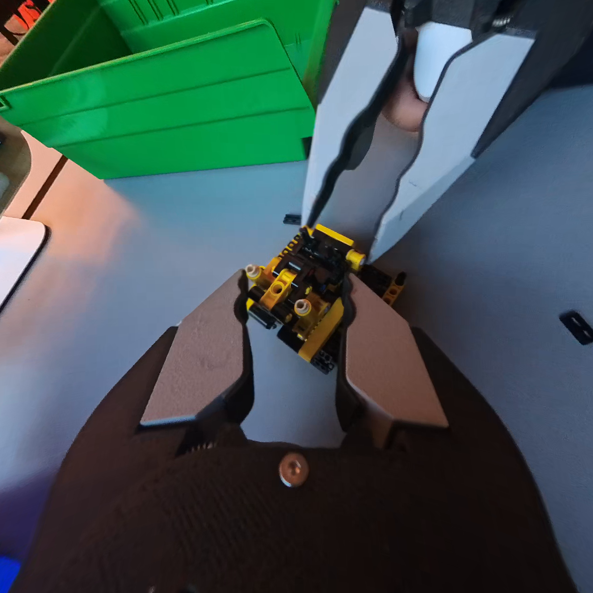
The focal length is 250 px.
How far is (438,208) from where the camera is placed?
0.18m

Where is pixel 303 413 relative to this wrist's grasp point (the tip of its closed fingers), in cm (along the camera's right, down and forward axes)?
(0.5, 8.9, 0.5)

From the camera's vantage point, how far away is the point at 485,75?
99 mm

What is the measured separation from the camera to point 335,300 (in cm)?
13.5

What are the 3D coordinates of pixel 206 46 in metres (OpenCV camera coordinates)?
(-0.054, -0.150, 0.149)

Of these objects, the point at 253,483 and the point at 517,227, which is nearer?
the point at 253,483

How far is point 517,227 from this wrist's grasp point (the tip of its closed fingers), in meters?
0.15

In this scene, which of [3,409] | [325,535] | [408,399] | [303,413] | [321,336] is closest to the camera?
[325,535]

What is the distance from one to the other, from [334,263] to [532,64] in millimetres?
105

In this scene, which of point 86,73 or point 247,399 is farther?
point 86,73

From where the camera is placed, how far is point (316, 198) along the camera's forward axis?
0.14 m

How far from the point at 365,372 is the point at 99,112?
0.29 meters

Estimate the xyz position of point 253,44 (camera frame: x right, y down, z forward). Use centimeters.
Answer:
(-2.5, -14.7, 14.5)

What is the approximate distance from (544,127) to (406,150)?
0.305ft

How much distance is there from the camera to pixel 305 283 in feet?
0.41

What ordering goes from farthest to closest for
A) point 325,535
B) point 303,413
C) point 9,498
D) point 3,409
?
point 3,409, point 9,498, point 303,413, point 325,535

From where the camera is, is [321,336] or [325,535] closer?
[325,535]

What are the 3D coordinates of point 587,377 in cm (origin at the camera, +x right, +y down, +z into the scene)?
(15.0, 4.2, 12.8)

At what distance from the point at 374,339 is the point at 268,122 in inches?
7.57

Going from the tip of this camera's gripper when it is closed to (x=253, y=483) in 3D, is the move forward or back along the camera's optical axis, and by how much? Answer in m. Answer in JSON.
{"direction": "back", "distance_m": 0.104}

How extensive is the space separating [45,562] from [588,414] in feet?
0.67

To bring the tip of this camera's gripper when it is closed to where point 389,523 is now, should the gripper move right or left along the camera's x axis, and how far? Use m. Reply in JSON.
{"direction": "right", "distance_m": 0.016}

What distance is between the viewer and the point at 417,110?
14.6cm

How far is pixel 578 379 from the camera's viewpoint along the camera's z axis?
0.422ft

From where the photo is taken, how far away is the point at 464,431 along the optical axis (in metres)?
0.06

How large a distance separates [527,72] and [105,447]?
0.18 meters

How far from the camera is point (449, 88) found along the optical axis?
0.343 feet
